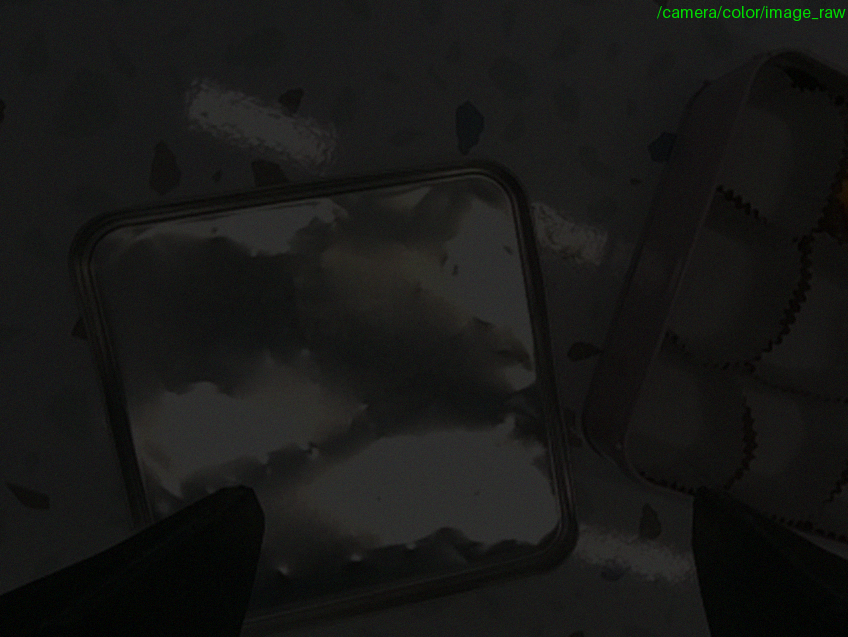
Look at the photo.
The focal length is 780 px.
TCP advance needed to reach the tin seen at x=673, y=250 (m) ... 0.164
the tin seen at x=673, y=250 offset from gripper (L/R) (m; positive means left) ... -0.072
